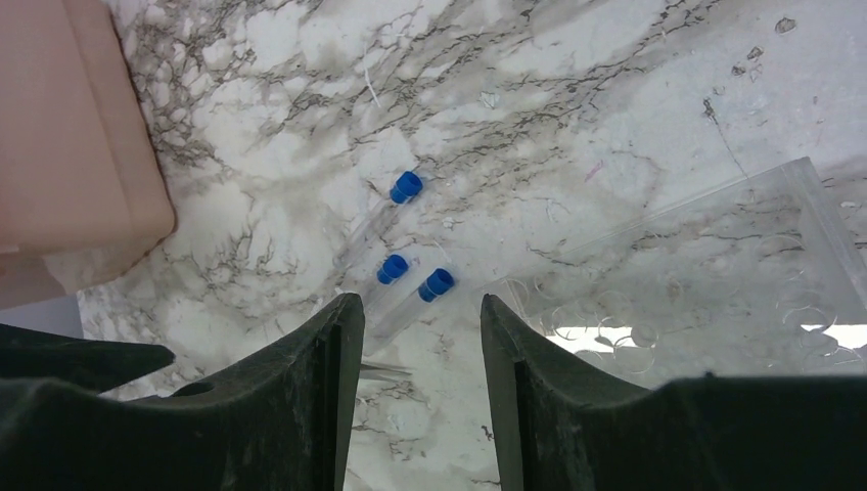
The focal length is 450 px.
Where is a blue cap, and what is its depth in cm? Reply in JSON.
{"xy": [407, 186], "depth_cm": 24.9}
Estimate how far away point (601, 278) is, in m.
0.207
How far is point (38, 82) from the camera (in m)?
0.340
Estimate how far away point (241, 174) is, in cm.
34.7
